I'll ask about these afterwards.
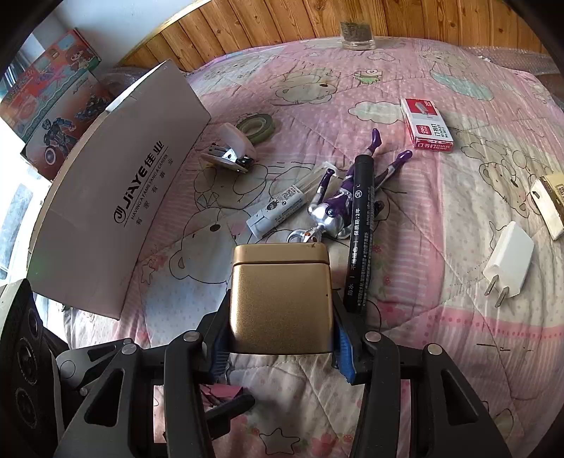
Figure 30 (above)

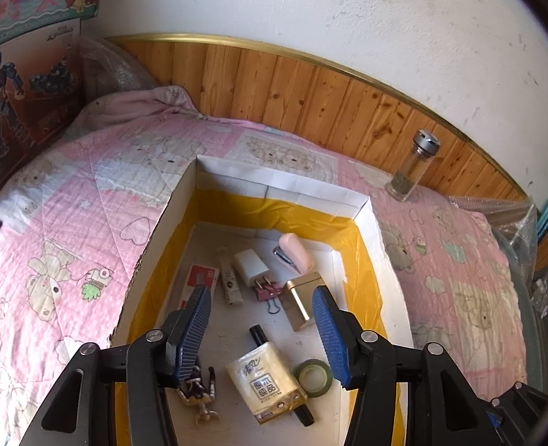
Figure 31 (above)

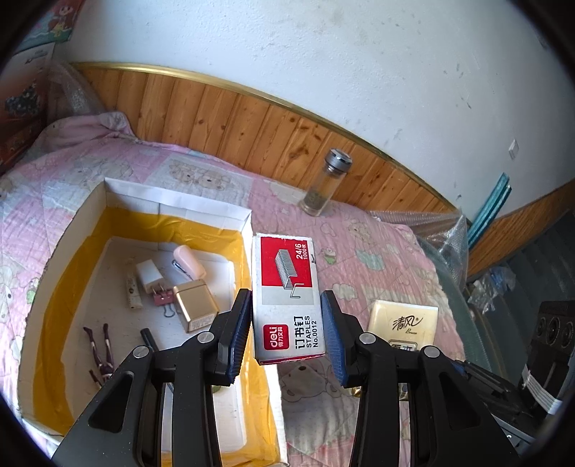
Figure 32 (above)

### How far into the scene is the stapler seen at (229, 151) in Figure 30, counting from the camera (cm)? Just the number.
19.0

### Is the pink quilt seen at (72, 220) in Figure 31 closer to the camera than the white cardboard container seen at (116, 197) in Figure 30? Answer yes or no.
No

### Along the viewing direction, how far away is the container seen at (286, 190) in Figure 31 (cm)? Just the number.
28.1

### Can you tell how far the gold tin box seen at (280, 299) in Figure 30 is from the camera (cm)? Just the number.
9.0

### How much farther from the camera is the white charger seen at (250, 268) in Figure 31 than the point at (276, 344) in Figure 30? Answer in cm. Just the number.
19.9

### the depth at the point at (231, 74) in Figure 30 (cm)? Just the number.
36.2

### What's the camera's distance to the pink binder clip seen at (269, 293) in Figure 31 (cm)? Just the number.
27.8

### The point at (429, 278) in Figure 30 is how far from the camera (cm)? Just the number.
11.0

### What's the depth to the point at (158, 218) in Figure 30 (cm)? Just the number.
21.7

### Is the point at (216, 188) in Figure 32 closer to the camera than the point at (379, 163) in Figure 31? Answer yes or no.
Yes

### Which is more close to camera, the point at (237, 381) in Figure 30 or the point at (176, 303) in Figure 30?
point at (237, 381) in Figure 30

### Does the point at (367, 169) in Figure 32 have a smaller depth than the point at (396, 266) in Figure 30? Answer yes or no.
No

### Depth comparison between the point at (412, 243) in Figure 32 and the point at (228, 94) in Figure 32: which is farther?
point at (412, 243) in Figure 32

